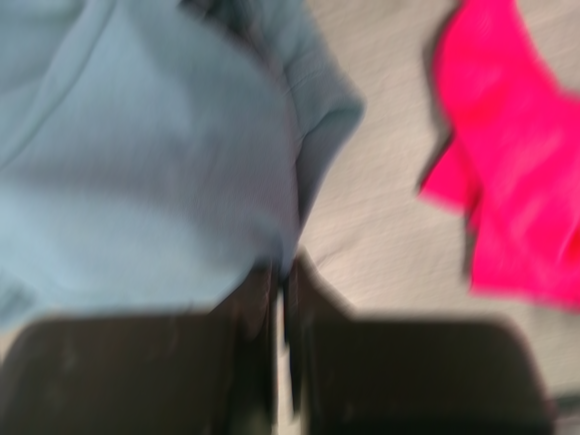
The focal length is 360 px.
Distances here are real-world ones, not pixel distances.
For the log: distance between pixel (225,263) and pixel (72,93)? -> Roughly 10.9 cm.
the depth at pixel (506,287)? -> Roughly 20.3 cm.
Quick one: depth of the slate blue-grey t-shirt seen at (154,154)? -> Roughly 15.9 cm.
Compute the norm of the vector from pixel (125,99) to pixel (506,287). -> Roughly 22.5 cm.
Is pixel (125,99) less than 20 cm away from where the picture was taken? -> Yes.
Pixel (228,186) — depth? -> Roughly 14.2 cm.
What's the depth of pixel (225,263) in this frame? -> Roughly 14.9 cm.
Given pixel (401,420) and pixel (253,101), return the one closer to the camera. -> Pixel (401,420).
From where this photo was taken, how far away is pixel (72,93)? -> Roughly 16.4 cm.
